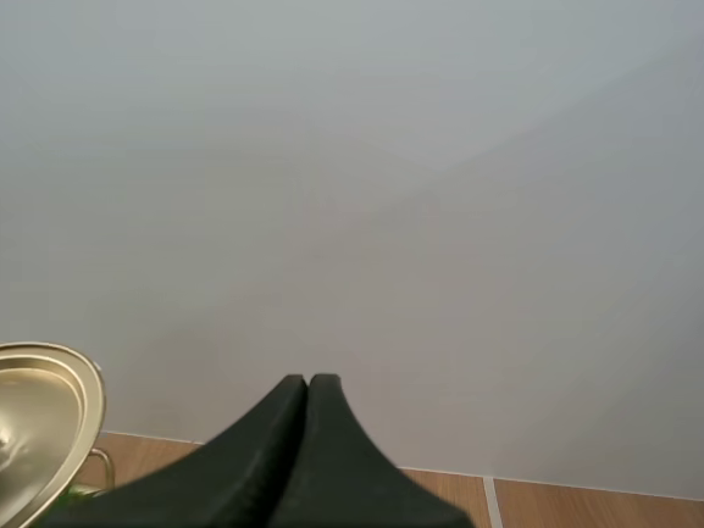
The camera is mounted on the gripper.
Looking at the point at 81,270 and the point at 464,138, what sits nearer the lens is the point at 464,138.
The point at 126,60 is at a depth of 36.0 cm.
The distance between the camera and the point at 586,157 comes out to 36.1 cm.
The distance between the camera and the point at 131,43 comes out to 35.4 cm.
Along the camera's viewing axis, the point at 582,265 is 40.4 cm out.
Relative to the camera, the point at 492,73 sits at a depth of 33.9 cm.
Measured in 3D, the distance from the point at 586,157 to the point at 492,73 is 10.0 cm.
